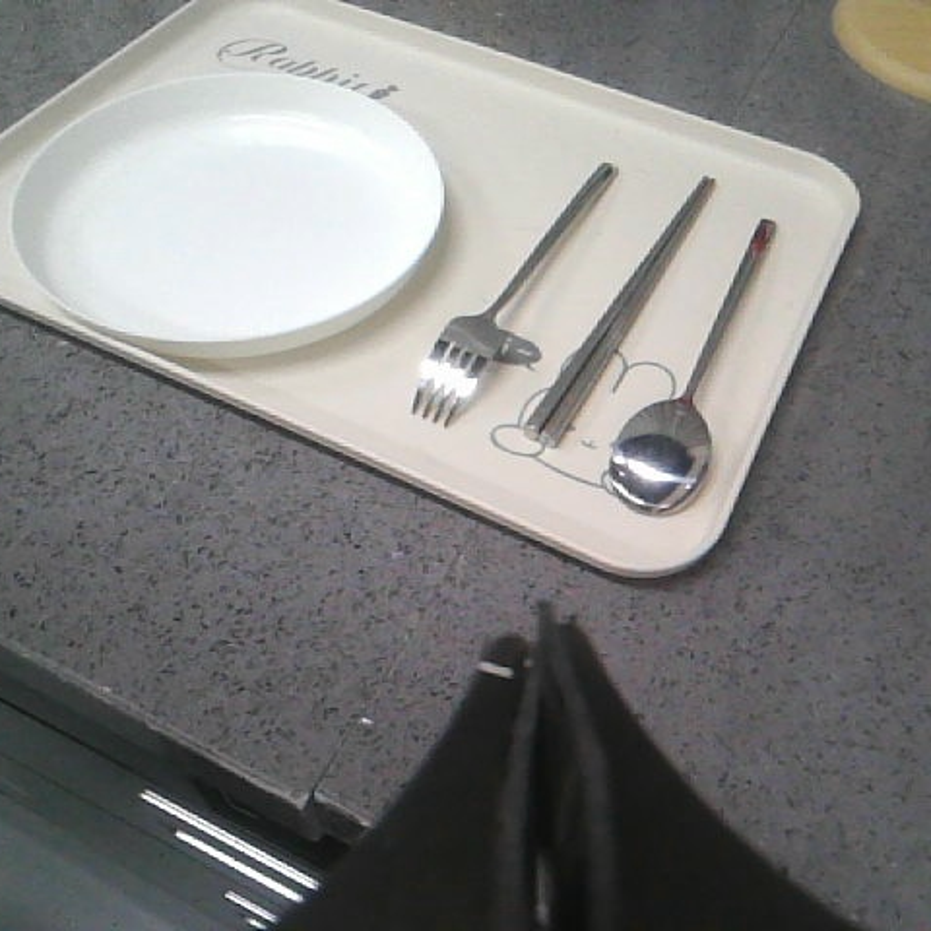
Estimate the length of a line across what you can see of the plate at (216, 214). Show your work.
Actual size ~ 18.2 cm
Opposite edges: (12, 215), (441, 215)
Size in the image = 441 - 12 = 429 px
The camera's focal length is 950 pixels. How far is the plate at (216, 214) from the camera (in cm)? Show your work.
Depth = focal length * actual size / size in the image = 950 * 18.2 / 429 = 40.3 cm
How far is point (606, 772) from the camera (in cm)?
8.1
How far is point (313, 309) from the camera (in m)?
0.400
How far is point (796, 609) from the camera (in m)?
0.337
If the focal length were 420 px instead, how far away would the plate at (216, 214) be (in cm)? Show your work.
Depth = focal length * actual size / size in the image = 420 * 18.2 / 429 = 17.8 cm
